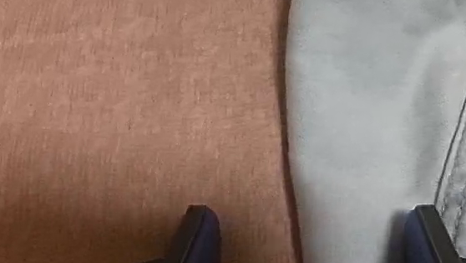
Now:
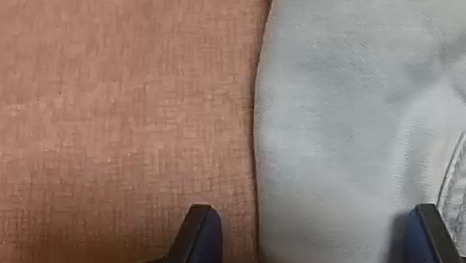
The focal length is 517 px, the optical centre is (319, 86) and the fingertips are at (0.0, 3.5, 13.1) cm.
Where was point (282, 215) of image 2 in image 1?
[310, 132]
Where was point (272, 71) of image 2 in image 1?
[304, 2]
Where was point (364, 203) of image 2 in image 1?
[384, 124]
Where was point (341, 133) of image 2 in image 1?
[364, 59]
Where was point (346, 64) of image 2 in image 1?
out of view
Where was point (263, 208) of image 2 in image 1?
[292, 126]
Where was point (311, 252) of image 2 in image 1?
[338, 169]
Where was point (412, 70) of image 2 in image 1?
[429, 6]
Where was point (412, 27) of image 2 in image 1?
out of view
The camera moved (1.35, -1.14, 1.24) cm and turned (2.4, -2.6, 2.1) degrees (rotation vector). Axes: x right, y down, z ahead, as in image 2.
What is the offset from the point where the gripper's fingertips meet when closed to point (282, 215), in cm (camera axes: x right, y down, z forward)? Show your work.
In image 1: (310, 132)
Lens distortion: small
Corrected for the turn = (310, 132) rotated by (-2.4, 2.6, -2.1) degrees = (336, 154)
Shift in y = 154 − 215 = -61 px
Pixels from centre = 154 − 86 = 68 px
Depth = (focal length × move down − pixels from centre × move ahead) ÷ shift = (517 × (-1.14) − 68 × 1.24) ÷ (-61) = (-589.38 − 84.32) ÷ (-61) = -673.7 ÷ (-61) = 11.0 cm
Right of the camera = (x − centre x) × depth ÷ focal length = (282 − 319) × 11.0 ÷ 517 = -0.8 cm
Down from the camera = (y − centre y) × depth ÷ focal length = (215 − 86) × 11.0 ÷ 517 = 2.7 cm
From the fingertips = (right, down, depth) − fingertips = (-0.8, 2.7, 11.0) − (0.0, 3.5, 13.1) = (-0.8, -0.8, -2.1) cm
Between the fingers? maybe
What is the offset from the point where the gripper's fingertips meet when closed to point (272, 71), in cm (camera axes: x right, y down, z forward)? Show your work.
In image 1: (304, 2)
Lens distortion: small
Corrected for the turn = (304, 2) rotated by (-2.4, 2.6, -2.1) degrees = (325, 24)
Shift in x = 325 − 272 = 53 px
Pixels from centre = 325 − 319 = 6 px
Depth = (focal length × move right − pixels from centre × move ahead) ÷ shift = (517 × 1.35 − 6 × 1.24) ÷ 53 = (697.95 − 7.44) ÷ 53 = 690.51 ÷ 53 = 13.0 cm
Right of the camera = (x − centre x) × depth ÷ focal length = (272 − 319) × 13.0 ÷ 517 = -1.2 cm
Down from the camera = (y − centre y) × depth ÷ focal length = (71 − 86) × 13.0 ÷ 517 = -0.4 cm
From the fingertips = (right, down, depth) − fingertips = (-1.2, -0.4, 13.0) − (0.0, 3.5, 13.1) = (-1.2, -3.9, -0.1) cm
Between the fingers? no
